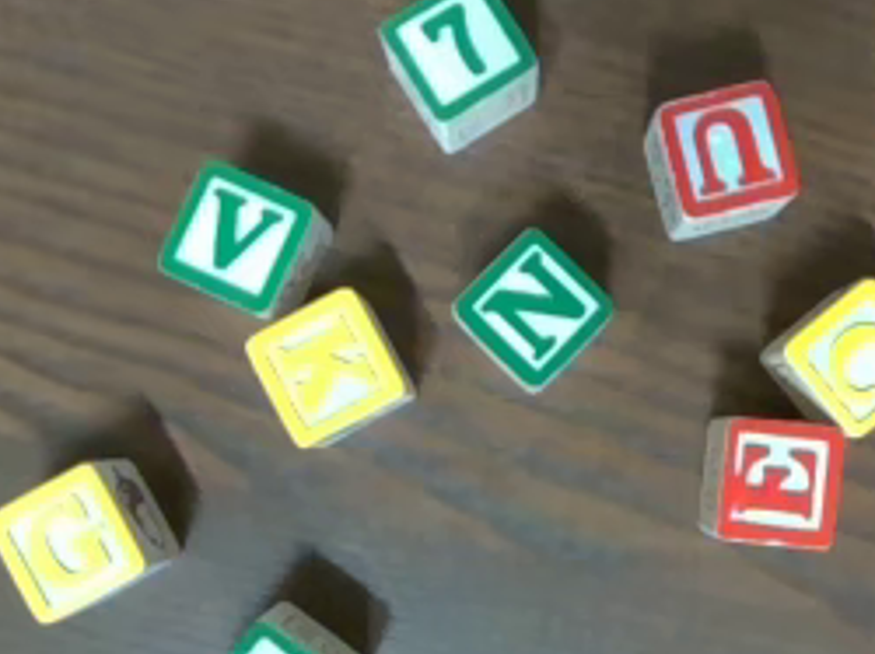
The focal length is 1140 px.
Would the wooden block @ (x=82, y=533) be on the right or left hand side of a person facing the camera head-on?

right

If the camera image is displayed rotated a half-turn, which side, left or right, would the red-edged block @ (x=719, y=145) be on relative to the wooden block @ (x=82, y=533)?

left

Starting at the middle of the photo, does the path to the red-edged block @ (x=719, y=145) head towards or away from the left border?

away from

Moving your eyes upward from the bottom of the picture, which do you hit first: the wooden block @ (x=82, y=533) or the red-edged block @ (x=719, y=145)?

the wooden block

